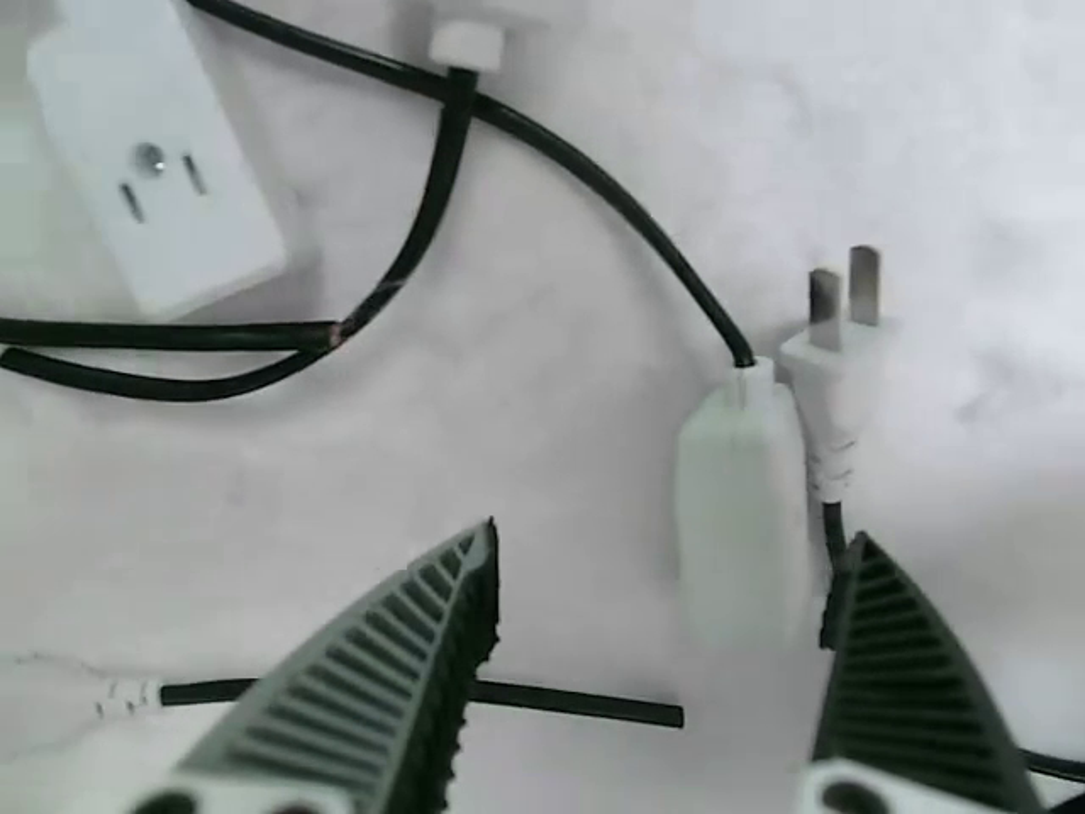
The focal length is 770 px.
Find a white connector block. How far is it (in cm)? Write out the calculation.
Location: (156, 136)
Edges: (76, 182), (248, 101)
Apparent size = sqrt((248 - 76)^2 + (182 - 101)^2) = 190 px
Actual size ≈ 3.0 cm
Depth = focal length * actual size / apparent size = 770 * 3.0 / 190 = 12.2 cm
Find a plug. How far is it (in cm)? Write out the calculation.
Location: (834, 356)
Edges: (780, 364), (880, 380)
Apparent size = sqrt((880 - 780)^2 + (380 - 364)^2) = 101 px
Actual size ≈ 2.0 cm
Depth = focal length * actual size / apparent size = 770 * 2.0 / 101 = 15.2 cm
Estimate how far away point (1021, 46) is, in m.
0.123
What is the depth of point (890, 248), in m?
0.138
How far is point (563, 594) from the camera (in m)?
0.171
